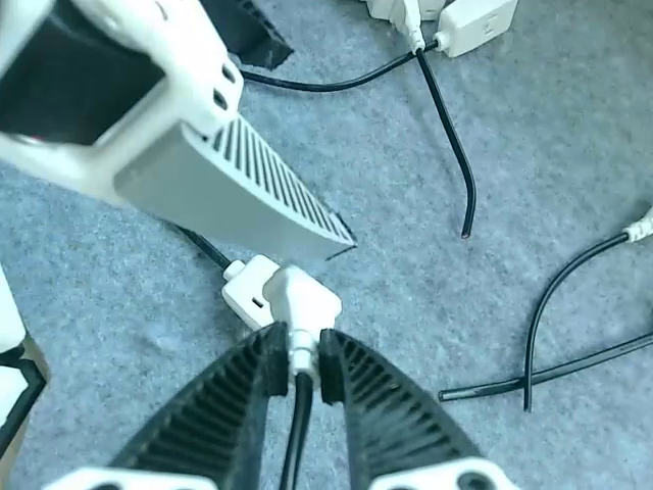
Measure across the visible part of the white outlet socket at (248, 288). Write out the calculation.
Real size ≈ 3.0 cm
Endpoints: (245, 323), (252, 259)
Size in pixels = √((252 − 245)² + (323 − 259)²) = 64 px
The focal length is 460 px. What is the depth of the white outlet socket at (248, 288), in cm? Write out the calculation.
Distance = focal length × real size / size in pixels = 460 × 3.0 / 64 = 21.6 cm
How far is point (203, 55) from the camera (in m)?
0.085
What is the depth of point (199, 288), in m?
0.229
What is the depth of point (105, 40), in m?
0.075
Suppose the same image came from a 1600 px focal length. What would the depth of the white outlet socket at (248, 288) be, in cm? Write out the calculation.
Distance = focal length × real size / size in pixels = 1600 × 3.0 / 64 = 75.0 cm
